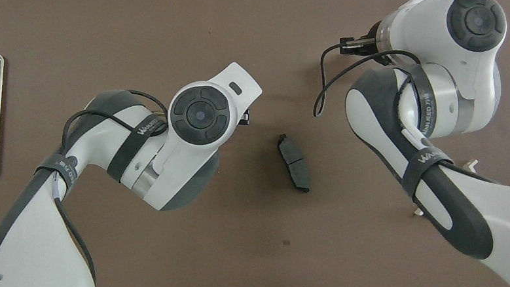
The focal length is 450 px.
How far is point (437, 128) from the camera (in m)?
0.541
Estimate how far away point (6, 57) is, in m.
0.889
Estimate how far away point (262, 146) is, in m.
0.874
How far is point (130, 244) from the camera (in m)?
0.847
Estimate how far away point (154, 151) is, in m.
0.550
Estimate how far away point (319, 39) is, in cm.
89.9
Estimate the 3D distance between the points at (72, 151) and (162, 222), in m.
0.380
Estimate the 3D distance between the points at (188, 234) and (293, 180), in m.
0.226
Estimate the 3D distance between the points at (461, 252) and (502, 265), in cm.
3.4
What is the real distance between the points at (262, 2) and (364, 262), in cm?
54.5
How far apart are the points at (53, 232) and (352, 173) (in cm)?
60.5
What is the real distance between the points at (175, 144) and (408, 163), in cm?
25.7
